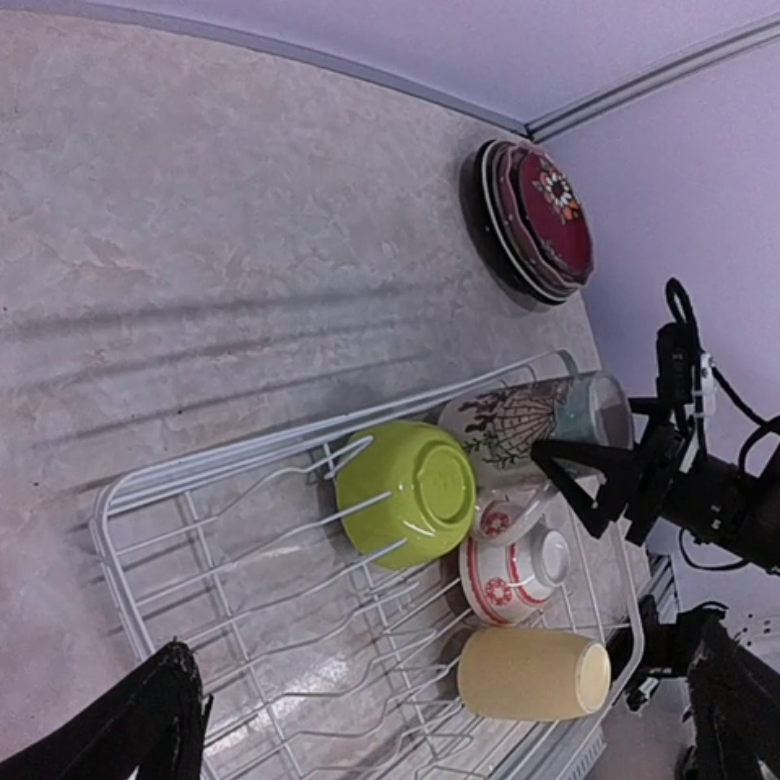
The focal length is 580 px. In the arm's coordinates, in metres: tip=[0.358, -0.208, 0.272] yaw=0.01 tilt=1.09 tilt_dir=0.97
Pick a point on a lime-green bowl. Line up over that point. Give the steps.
Lime-green bowl: pixel (411, 462)
Where the gripper would land: (87, 602)
Error right in the image ~ 0.182 m
Error up in the image ~ 0.102 m
Image right, in the arm's axes = (cos(yaw), sin(yaw)) = (cos(0.01), sin(0.01)) = (1.000, 0.010)
Image up, in the arm's axes = (-sin(yaw), cos(yaw)) = (-0.010, 1.000)
Move = error right * image right + error up * image up = 0.182 * (1.000, 0.010) + 0.102 * (-0.010, 1.000) = (0.181, 0.104) m
Target = tip + move = (0.358, -0.208) + (0.181, 0.104) = (0.539, -0.104) m
Distance to move = sqrt(0.181**2 + 0.104**2) = 0.209 m
Lined up before the move (within 0.02 m)? 0.209 >= 0.02, so no
